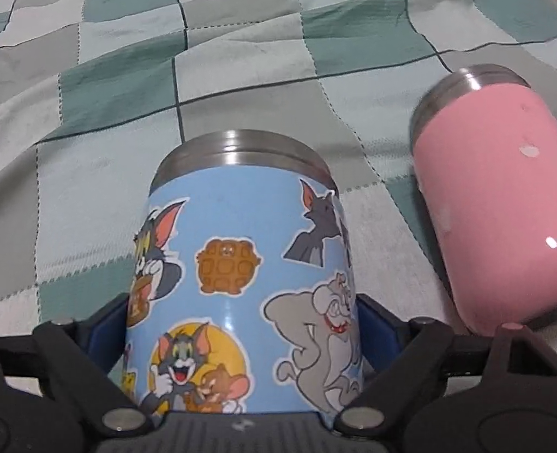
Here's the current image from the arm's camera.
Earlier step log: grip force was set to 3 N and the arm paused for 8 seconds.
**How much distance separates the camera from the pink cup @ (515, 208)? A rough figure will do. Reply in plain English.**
Depth: 0.14 m.

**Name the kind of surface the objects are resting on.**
A checkered patchwork cloth

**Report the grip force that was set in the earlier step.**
The grip force was set to 3 N.

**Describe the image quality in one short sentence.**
The image is slightly soft, but the main objects are easy to make out.

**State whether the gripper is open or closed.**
The gripper is open, with its two fingers spread apart.

